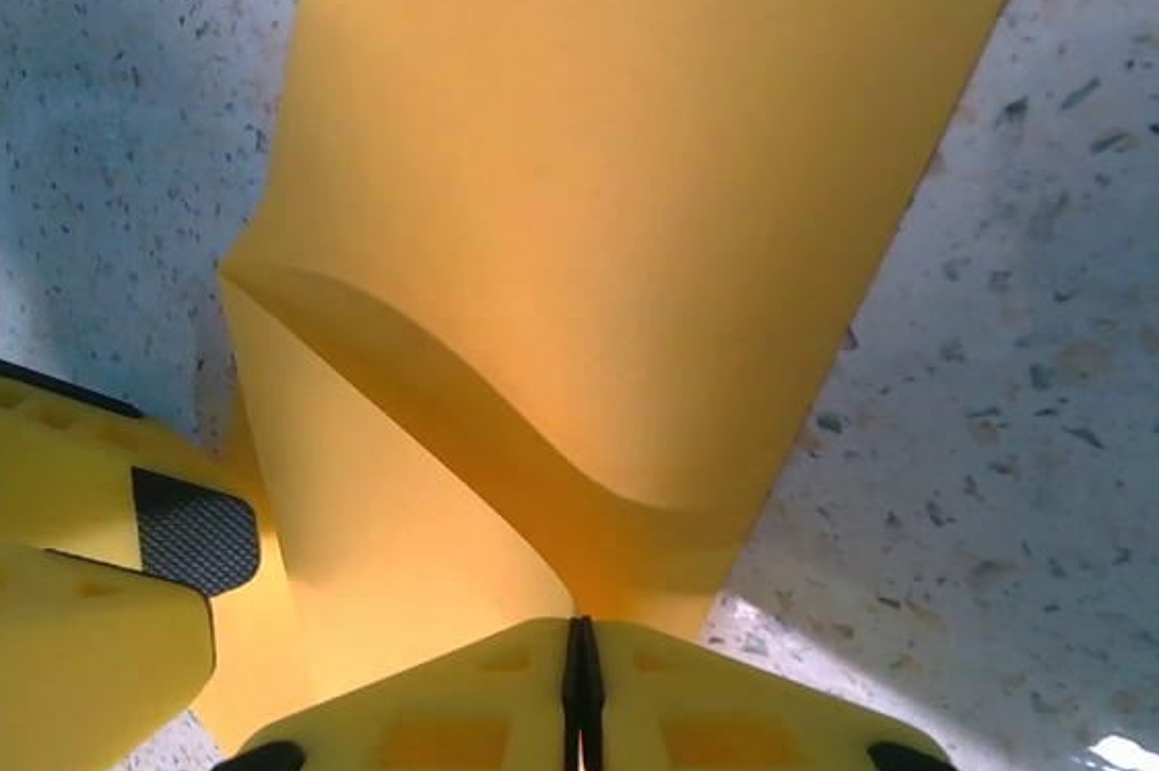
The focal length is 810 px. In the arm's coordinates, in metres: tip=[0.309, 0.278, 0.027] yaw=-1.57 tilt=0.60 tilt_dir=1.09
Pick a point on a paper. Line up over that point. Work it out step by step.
Paper: pixel (671, 124)
Spot straight below the gripper: (651, 594)
Error right in the image ≈ 0.002 m
Error up in the image ≈ 0.061 m
Image right, in the arm's axes = (cos(yaw), sin(yaw)) = (cos(-1.57), sin(-1.57)) = (0.001, -1.000)
Image up, in the arm's axes = (-sin(yaw), cos(yaw)) = (1.000, 0.001)
Move = error right × image right + error up × image up = 0.002 × (0.001, -1.000) + 0.061 × (1.000, 0.001) = (0.061, -0.002) m
New position = tip + move = (0.309, 0.278) + (0.061, -0.002) = (0.370, 0.276) m
Distance to move = √(0.061² + (-0.002)²) = 0.061 m
Lined up to begin with (within 0.02 m)? 0.061 ≥ 0.02, so no
